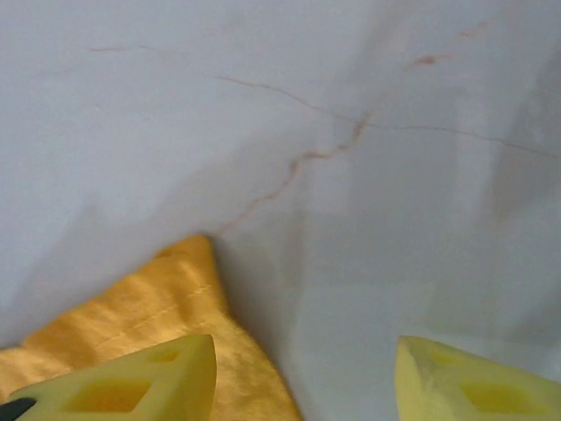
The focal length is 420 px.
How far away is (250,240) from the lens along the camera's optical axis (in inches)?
4.31

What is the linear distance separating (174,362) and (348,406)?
0.055m

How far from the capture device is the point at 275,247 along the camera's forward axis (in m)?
0.108

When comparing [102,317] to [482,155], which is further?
[102,317]

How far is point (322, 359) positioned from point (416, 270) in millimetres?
34

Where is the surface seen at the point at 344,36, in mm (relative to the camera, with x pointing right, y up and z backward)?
(15, 40, -95)

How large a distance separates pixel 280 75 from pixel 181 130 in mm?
30

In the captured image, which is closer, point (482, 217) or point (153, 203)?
point (482, 217)

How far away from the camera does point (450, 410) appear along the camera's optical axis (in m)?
0.062

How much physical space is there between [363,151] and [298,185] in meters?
0.018

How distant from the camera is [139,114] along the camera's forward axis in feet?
0.365

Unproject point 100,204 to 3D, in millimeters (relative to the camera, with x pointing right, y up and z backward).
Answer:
(-50, 2, -119)

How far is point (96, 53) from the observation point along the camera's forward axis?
0.111 meters

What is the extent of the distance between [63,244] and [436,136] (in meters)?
0.106

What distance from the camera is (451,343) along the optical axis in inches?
3.98

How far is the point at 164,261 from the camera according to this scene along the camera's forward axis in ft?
0.376

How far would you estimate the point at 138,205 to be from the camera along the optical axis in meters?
0.116

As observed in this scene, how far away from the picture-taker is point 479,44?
0.088m

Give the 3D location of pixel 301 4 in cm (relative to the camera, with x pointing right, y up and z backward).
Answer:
(0.5, 4.8, -9.6)

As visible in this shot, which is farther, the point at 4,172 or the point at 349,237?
the point at 4,172
